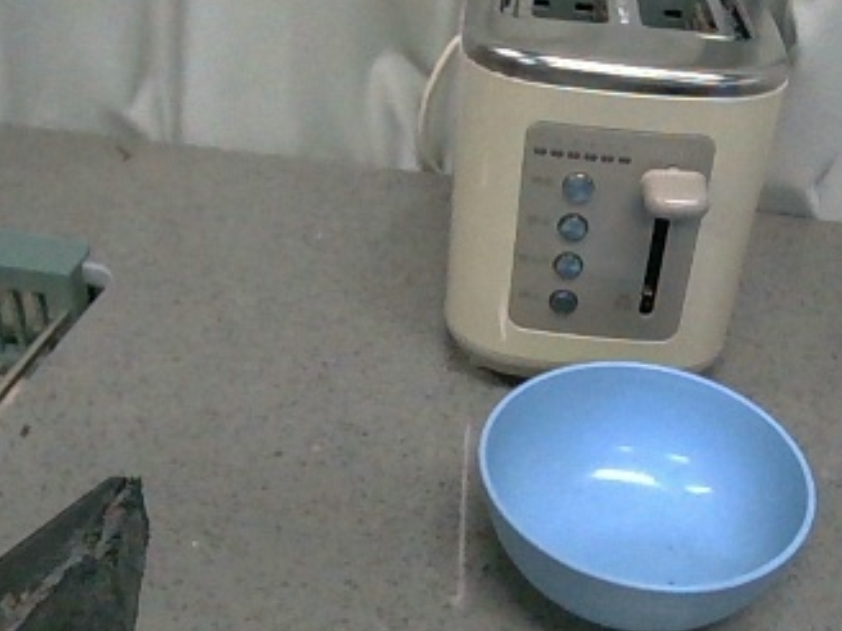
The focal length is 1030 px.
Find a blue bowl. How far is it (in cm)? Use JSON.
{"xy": [653, 498], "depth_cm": 46.6}
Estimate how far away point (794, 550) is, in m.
0.37
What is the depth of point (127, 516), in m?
0.09
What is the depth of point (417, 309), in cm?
60.0
